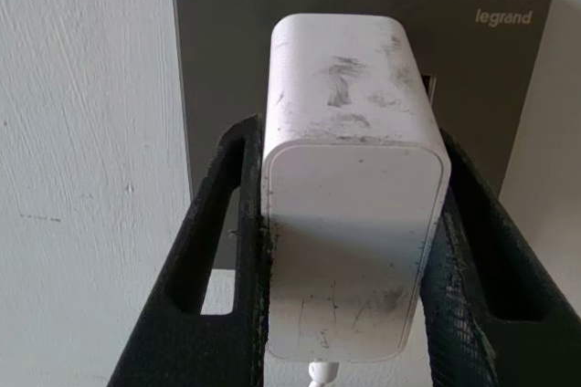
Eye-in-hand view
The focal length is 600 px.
Input: The camera defines the axes x forward, y left, z up. What's the position of the adapter relative to it in m?
Output: 0.096, -0.011, -0.003
Input: In the camera's frame, with x forward, y left, z up, what is the (x, y, z) position of the wall socket in m?
Output: 0.151, -0.054, 0.025
